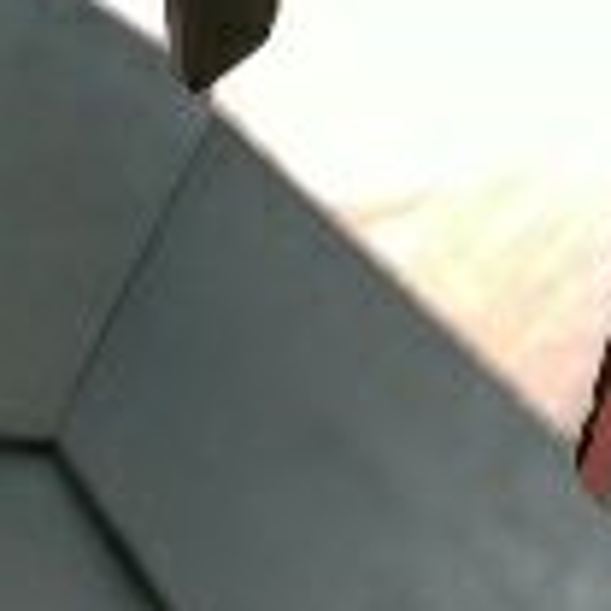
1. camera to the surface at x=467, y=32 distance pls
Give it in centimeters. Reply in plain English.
The range from the camera to the surface at x=467, y=32 is 63.4 centimeters.
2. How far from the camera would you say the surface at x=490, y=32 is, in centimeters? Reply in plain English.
The estimated depth of the surface at x=490, y=32 from the camera is 62.5 centimeters.
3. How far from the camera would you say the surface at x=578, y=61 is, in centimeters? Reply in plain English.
The distance from the camera to the surface at x=578, y=61 is 58.8 centimeters.
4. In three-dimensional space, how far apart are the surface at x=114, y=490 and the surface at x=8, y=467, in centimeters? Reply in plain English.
Taking depth into account, the surface at x=114, y=490 and the surface at x=8, y=467 are 5.3 centimeters apart.
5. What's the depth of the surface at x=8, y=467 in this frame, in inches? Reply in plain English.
The distance from the camera to the surface at x=8, y=467 is 18.5 inches.
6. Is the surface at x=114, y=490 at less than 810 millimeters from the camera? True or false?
True
